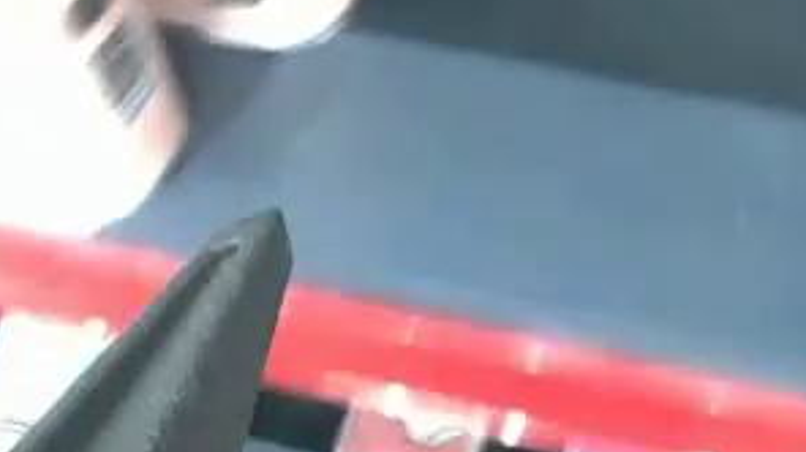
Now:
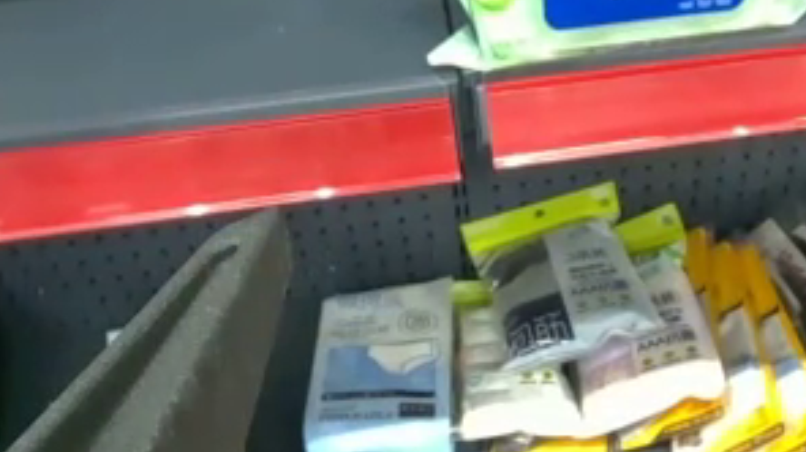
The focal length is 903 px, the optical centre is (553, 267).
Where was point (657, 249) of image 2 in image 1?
out of view
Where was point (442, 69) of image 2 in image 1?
out of view
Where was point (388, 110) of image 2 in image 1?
out of view
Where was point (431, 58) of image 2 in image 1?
out of view
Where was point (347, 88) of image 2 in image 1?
out of view
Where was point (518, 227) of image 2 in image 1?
out of view
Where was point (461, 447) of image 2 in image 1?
out of view
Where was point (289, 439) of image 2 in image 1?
out of view
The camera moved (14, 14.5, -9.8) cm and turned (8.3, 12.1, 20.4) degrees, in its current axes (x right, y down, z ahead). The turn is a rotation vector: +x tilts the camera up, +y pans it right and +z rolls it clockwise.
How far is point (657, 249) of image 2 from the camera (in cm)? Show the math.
Same point in image 1: out of view, so can't triangulate
Depth ≈ 86.5 cm
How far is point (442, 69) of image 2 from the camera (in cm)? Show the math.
Same point in image 1: out of view, so can't triangulate
Depth ≈ 42.8 cm
